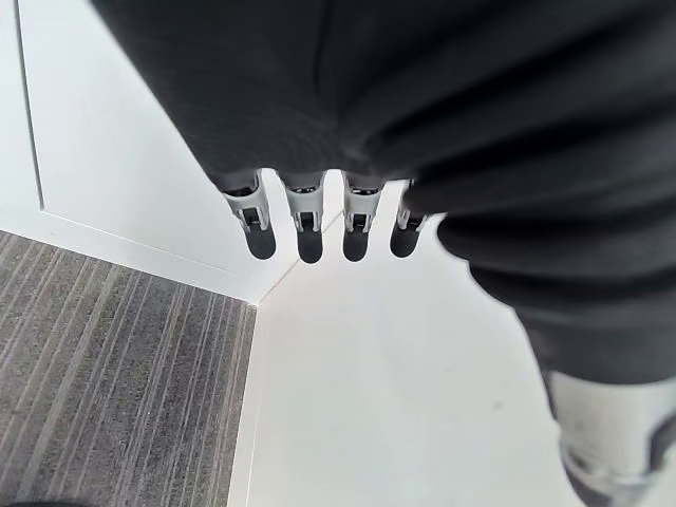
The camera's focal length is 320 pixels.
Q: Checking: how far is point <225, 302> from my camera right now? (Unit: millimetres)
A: 662
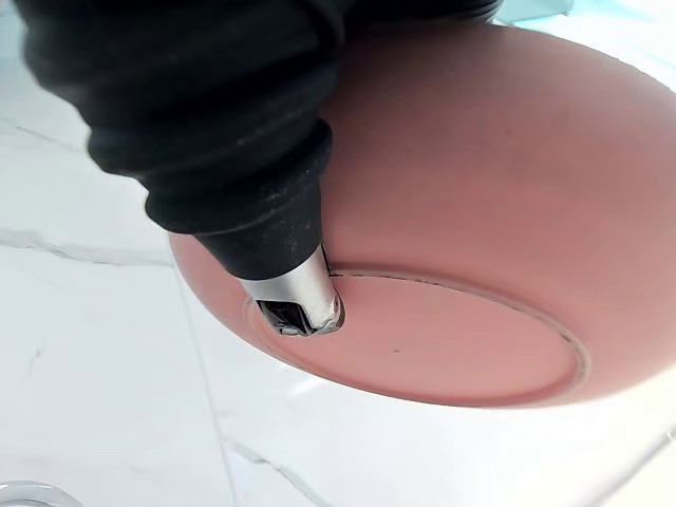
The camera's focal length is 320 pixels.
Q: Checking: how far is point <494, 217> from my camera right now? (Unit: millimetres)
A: 80
